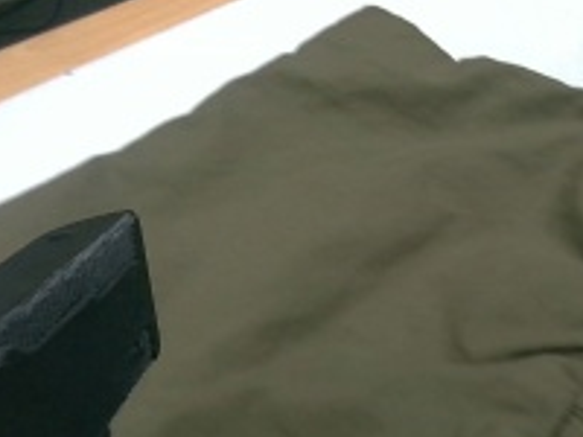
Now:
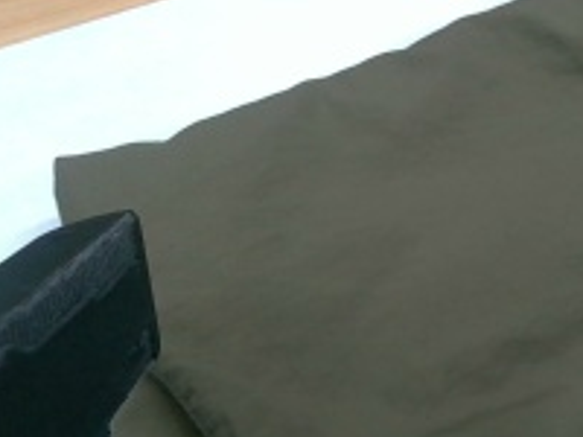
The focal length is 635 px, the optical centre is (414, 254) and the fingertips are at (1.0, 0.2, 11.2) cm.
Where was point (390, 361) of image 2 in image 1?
[168, 358]
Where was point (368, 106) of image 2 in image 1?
[151, 166]
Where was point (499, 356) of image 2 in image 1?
[262, 337]
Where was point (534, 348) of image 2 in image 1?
[295, 326]
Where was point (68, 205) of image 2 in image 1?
out of view
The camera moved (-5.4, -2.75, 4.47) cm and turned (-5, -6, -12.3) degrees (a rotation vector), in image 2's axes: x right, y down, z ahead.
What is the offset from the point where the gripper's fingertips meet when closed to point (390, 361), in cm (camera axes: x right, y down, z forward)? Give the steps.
Same point in image 1: (168, 358)
Lens distortion: small
Without the rotation = (168, 358) rotated by (5, 6, 12.3) degrees = (233, 254)
Shift in x = 233 - 390 = -157 px
Pixels from centre = 233 - 414 = -181 px
Depth = (focal length · move right - pixels from centre · move ahead) / shift = (635 · (-5.4) - (-181) · 4.47) / (-157) = (-3429 - (-809.07)) / (-157) = -2619.93 / (-157) = 16.7 cm
Right of the camera = (x - centre x) · depth / focal length = (390 - 414) · 16.7 / 635 = -0.6 cm
Down from the camera = (y - centre y) · depth / focal length = (361 - 254) · 16.7 / 635 = 2.8 cm
Offset = (right, down, depth) - fingertips = (-0.6, 2.8, 16.7) - (1.0, 0.2, 11.2) = (-1.6, 2.6, 5.5) cm
Would closing now pinch that exact spot? no
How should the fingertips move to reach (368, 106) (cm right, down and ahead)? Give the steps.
Same point in image 1: (151, 166)
Lens distortion: small
Without the rotation = (151, 166) rotated by (5, 6, 12.3) degrees = (251, 67)
Shift in x = 251 - 368 = -117 px
Pixels from centre = 251 - 414 = -163 px
Depth = (focal length · move right - pixels from centre · move ahead) / shift = (635 · (-5.4) - (-163) · 4.47) / (-117) = (-3429 - (-728.61)) / (-117) = -2700.39 / (-117) = 23.1 cm
Right of the camera = (x - centre x) · depth / focal length = (368 - 414) · 23.1 / 635 = -1.7 cm
Down from the camera = (y - centre y) · depth / focal length = (106 - 254) · 23.1 / 635 = -5.4 cm
Offset = (right, down, depth) - fingertips = (-1.7, -5.4, 23.1) - (1.0, 0.2, 11.2) = (-2.7, -5.6, 11.9) cm
Would closing now pinch that exact spot? no
